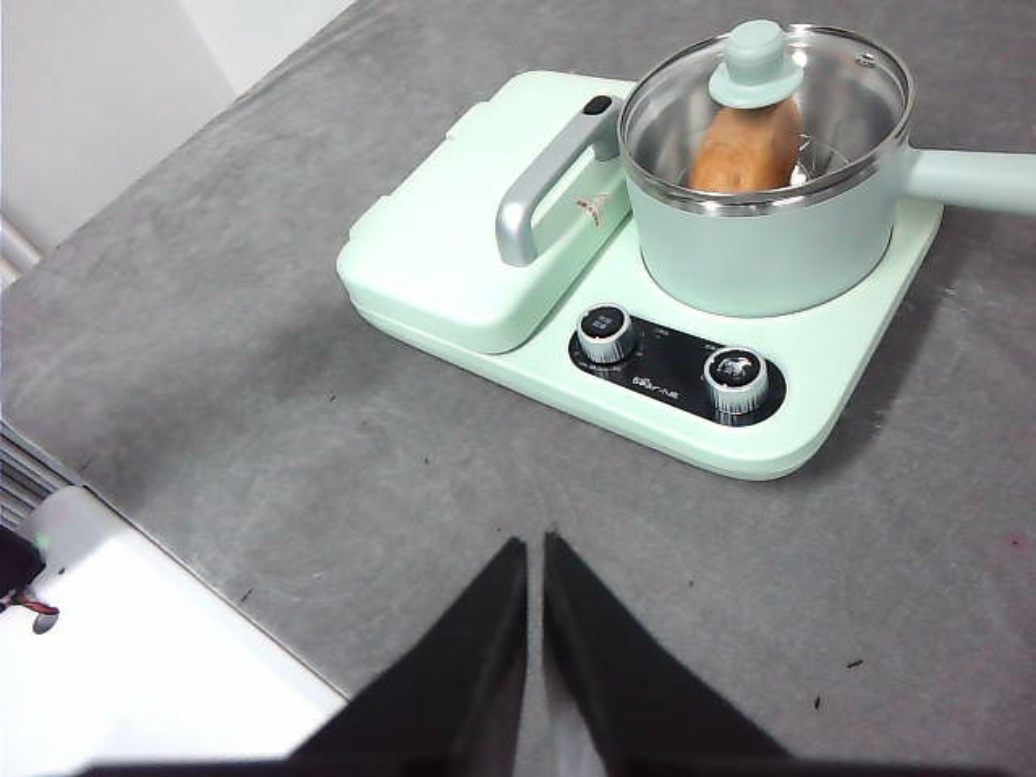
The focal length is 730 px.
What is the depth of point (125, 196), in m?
0.845
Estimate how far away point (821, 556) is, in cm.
39.5
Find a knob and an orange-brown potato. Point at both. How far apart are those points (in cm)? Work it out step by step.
Knob: at (735, 371), depth ≈ 39.6 cm
Orange-brown potato: at (750, 144), depth ≈ 40.3 cm
Offset in the image plane ≈ 12.5 cm
Depth offset = 40.3 - 39.6 = 0.7 cm
Straight-line distance = sqrt(offset in the image plane^2 + depth offset^2) = sqrt(12.5^2 + 0.7^2) = 12.5 cm
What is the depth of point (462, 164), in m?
0.551
